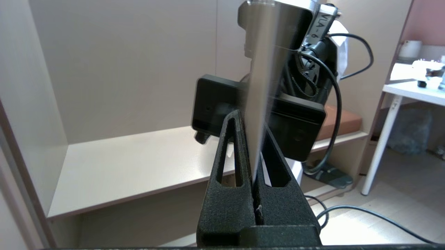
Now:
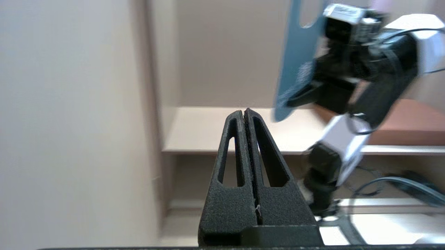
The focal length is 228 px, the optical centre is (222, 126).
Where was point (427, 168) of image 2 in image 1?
[330, 155]
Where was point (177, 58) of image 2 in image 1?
[52, 83]
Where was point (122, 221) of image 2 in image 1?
out of view
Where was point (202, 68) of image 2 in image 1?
[91, 93]
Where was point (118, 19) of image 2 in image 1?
out of view
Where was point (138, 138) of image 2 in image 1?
out of view
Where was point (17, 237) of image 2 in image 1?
out of view
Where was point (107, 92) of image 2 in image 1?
out of view
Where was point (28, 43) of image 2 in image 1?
out of view
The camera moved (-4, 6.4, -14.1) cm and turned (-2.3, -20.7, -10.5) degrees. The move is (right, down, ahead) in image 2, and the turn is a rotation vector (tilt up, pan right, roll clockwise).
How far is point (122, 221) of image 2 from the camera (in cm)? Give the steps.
Same point in image 1: out of view, so can't triangulate
Depth by eye ≈ 55.3 cm
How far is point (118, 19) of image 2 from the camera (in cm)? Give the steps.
Same point in image 1: out of view, so can't triangulate
Depth by eye ≈ 53.5 cm
